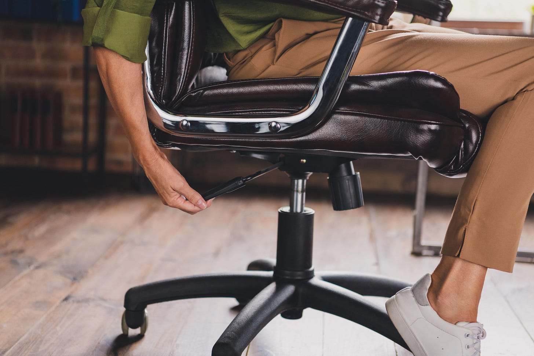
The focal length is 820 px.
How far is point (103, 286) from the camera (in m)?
2.017
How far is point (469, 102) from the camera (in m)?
1.402
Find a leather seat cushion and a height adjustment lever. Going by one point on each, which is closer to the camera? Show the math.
Leather seat cushion: pixel (352, 119), depth ≈ 135.5 cm
Height adjustment lever: pixel (237, 183), depth ≈ 154.7 cm
Comparison: 135.5 < 154.7
Answer: leather seat cushion
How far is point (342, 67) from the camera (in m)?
1.319
